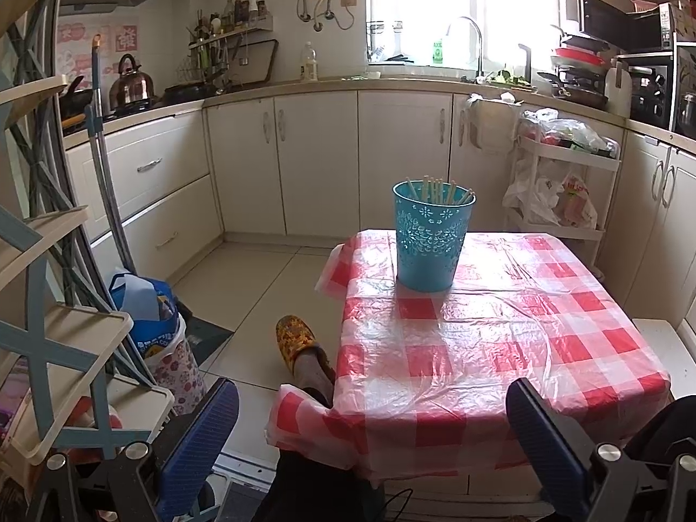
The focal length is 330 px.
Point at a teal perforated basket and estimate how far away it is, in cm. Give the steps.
Position in the image: (431, 232)
Edge pixels: (396, 232), (461, 248)
Size in pixels = √((461 - 396)² + (248 - 232)²) = 67 px
Actual size ≈ 11.0 cm
Distance from the camera = focal length × actual size / size in pixels = 330 × 11.0 / 67 = 54.2 cm
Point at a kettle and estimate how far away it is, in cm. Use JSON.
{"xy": [134, 86], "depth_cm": 104.3}
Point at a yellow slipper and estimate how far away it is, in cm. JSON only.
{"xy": [296, 337], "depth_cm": 95.4}
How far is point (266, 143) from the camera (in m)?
1.362
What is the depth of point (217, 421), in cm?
9.4
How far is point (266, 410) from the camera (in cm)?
85.9
